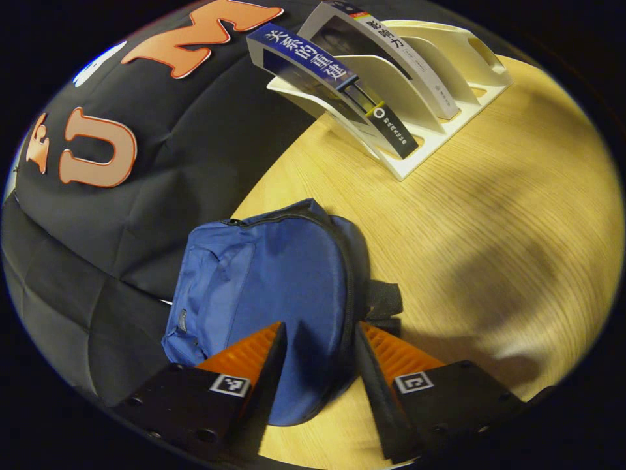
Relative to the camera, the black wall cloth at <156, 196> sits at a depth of 51.6 centimetres.
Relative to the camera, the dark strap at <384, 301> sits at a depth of 15.7 centimetres.
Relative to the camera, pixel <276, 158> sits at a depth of 60.1 centimetres.
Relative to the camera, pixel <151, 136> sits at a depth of 36.9 centimetres.
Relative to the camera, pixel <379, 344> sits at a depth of 10.0 centimetres.
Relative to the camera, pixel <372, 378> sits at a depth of 7.6 centimetres.
